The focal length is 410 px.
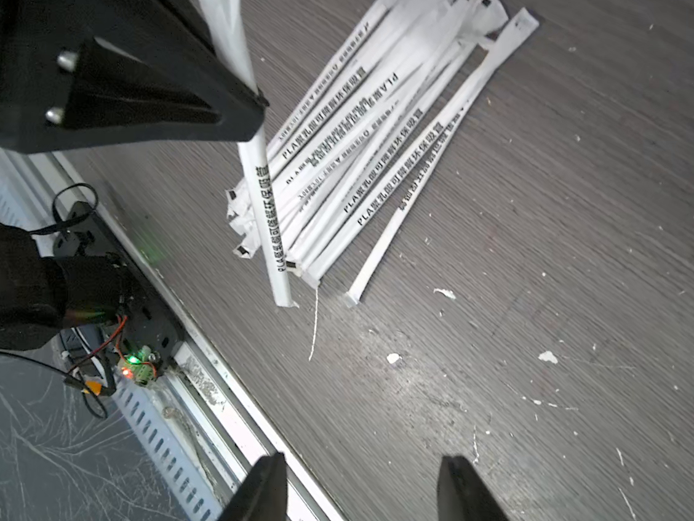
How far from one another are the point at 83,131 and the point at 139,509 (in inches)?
16.10

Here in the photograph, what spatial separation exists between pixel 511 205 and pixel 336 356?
0.557ft

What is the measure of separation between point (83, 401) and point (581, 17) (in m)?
0.555

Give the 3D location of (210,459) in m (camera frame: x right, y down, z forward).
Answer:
(-0.121, 0.165, 0.388)

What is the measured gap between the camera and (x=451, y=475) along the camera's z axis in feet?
0.285

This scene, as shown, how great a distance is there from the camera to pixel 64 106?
0.443 ft

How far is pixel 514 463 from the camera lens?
27.4cm

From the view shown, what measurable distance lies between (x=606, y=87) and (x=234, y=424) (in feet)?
1.225

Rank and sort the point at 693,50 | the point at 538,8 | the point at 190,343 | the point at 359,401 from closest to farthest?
1. the point at 693,50
2. the point at 538,8
3. the point at 359,401
4. the point at 190,343

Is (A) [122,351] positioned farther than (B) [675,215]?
Yes

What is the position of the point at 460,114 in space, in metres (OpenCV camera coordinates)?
(0.079, -0.095, 0.279)

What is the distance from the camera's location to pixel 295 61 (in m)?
0.344

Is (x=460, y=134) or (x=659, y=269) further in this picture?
(x=460, y=134)

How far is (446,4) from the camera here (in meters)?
0.272

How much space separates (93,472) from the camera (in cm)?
46.1

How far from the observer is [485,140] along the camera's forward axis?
27.6cm

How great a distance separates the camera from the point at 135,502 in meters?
0.432
